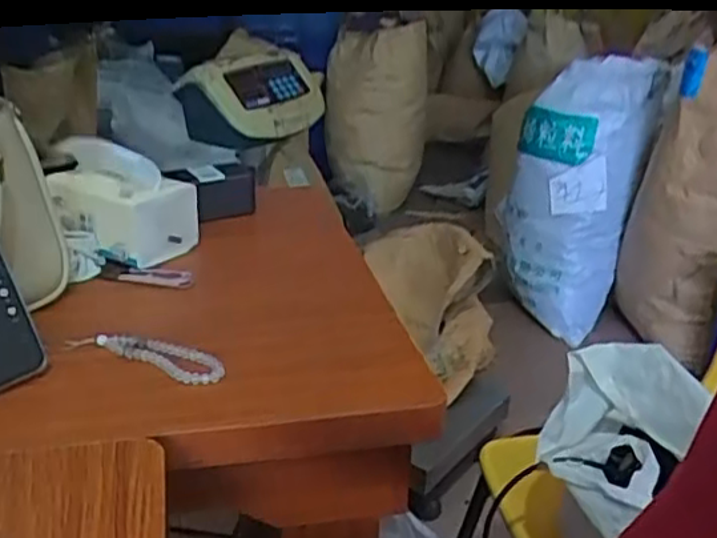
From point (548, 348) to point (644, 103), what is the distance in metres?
0.58

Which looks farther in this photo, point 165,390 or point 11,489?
point 165,390

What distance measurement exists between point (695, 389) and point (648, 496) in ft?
0.45

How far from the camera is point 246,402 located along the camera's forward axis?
1.713ft

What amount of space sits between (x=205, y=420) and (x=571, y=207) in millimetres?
1278

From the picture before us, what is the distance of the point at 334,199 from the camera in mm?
2178

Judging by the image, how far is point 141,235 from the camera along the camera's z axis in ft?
2.30

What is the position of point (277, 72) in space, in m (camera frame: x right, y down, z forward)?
(-0.135, -0.325, 1.243)

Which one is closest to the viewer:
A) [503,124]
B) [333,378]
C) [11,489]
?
[11,489]

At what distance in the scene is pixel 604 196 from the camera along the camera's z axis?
5.299 feet

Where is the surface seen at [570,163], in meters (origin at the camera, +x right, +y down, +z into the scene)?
(0.446, -0.223, 1.624)

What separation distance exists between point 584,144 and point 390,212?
0.87m

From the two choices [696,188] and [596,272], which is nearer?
[696,188]

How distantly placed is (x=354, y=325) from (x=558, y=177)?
112.9 centimetres

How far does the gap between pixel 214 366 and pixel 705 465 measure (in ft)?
1.10

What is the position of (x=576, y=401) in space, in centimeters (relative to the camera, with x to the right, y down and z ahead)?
(22.4, 13.7, 79.4)

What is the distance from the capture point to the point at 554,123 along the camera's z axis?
5.310 ft

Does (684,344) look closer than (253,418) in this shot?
No

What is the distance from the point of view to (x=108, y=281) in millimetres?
689

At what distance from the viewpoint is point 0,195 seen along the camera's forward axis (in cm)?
56.3

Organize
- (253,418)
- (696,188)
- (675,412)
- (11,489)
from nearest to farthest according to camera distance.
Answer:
(11,489)
(253,418)
(675,412)
(696,188)

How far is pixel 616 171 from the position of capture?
5.288ft

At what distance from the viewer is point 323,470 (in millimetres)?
550
